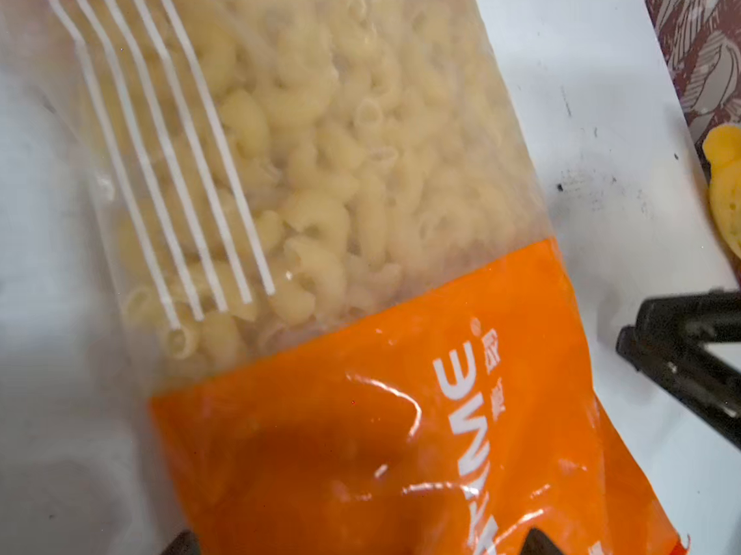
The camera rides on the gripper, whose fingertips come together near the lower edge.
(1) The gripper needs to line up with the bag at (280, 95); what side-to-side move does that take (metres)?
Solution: 0.021 m left
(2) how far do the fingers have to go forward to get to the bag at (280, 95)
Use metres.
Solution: about 0.064 m
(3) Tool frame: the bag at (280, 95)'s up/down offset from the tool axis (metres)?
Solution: 0.081 m up
